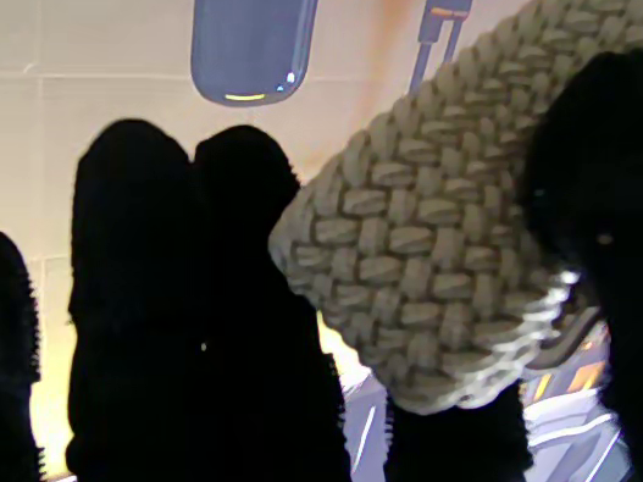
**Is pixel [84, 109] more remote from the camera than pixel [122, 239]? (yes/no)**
Yes.

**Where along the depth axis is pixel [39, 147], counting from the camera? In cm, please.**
Around 33.2 cm.

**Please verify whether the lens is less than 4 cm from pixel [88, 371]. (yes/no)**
No.

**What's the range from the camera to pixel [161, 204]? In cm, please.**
Around 9.0 cm.

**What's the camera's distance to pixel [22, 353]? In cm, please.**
Around 10.5 cm.

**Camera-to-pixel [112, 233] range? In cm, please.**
Around 8.9 cm.

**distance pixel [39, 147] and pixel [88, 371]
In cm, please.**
Around 27.4 cm.

